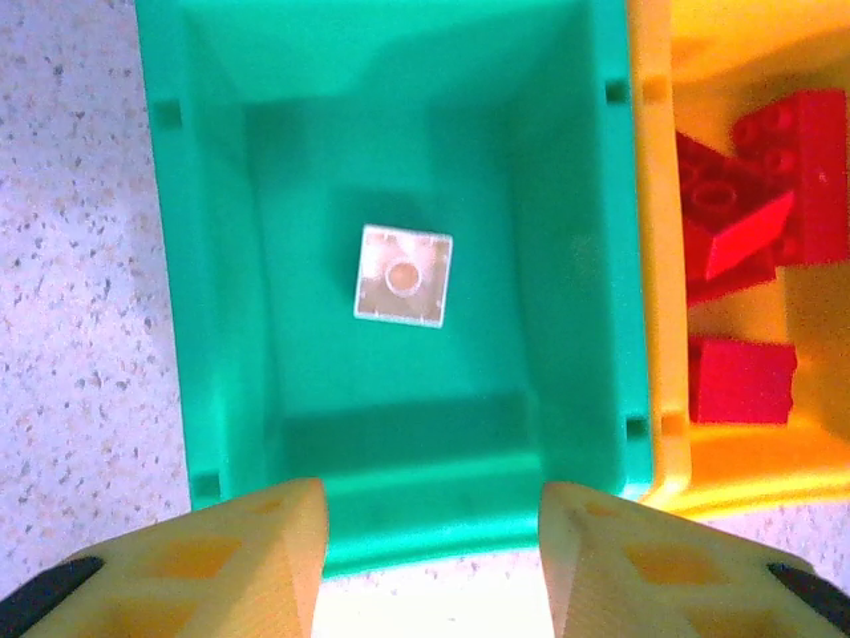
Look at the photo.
Going by the photo, to move the square cream brick seen at (401, 277) to where the orange-yellow bin seen at (651, 267) is, would you go right or left?
a. right
b. left
a
Should the gripper move down or up in the image if it needs to close in on the orange-yellow bin seen at (651, 267)?
a. up
b. down
a
would the gripper's fingertips end up short of the orange-yellow bin seen at (651, 267) after going 0.03 m forward?
a. No
b. Yes
b
